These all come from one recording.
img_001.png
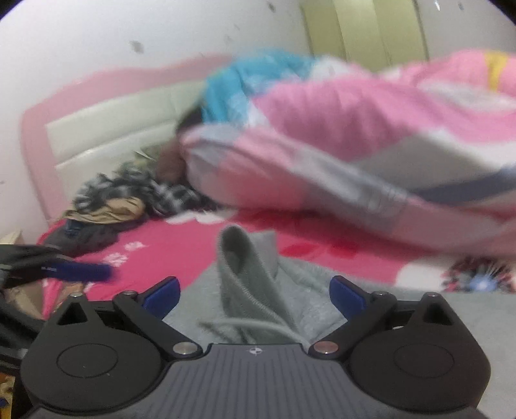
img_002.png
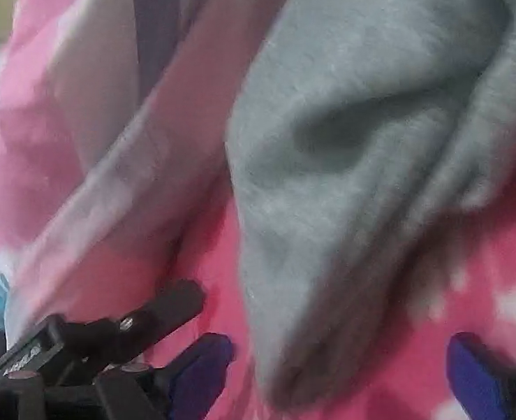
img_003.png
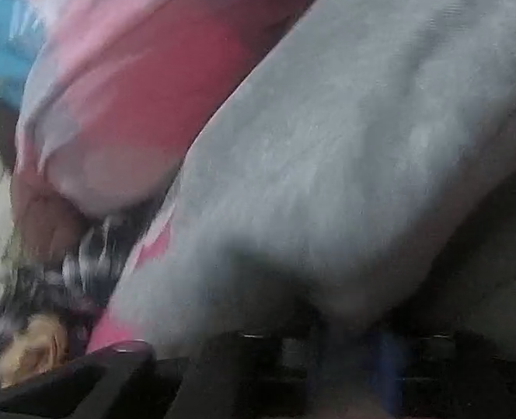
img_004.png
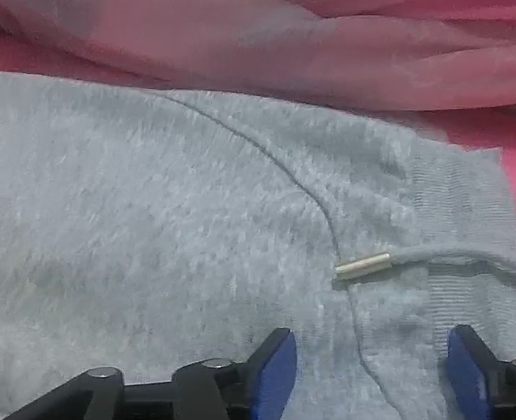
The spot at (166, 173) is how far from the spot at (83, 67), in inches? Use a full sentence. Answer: The estimated distance from the spot at (166, 173) to the spot at (83, 67) is 9.4 inches.
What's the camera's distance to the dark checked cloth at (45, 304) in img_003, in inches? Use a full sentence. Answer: The dark checked cloth at (45, 304) in img_003 is at a depth of 26.3 inches.
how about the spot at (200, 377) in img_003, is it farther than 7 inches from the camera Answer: No
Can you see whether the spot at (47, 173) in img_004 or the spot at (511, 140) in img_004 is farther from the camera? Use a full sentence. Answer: Between the spot at (47, 173) in img_004 and the spot at (511, 140) in img_004, the more distant from the lens is the spot at (511, 140) in img_004.
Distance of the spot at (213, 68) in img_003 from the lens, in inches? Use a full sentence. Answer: The depth of the spot at (213, 68) in img_003 is 19.8 inches.
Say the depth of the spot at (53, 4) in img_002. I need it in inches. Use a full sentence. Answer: The depth at the spot at (53, 4) in img_002 is 17.4 inches.
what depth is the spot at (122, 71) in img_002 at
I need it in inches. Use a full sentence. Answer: Along the camera's viewing axis, the spot at (122, 71) in img_002 is 15.5 inches out.
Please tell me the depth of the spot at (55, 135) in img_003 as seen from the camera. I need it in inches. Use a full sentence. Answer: The spot at (55, 135) in img_003 appears at a camera distance of 22.8 inches.
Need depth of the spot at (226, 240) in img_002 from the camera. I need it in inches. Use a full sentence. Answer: From where the picture was taken, the spot at (226, 240) in img_002 is about 17.8 inches away.
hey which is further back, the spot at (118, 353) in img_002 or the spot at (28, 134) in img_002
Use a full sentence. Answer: Of the spot at (118, 353) in img_002 and the spot at (28, 134) in img_002, the more distant from the viewpoint is the spot at (28, 134) in img_002.
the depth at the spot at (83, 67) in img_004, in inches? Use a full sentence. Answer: From the lens, the spot at (83, 67) in img_004 is about 16.9 inches away.
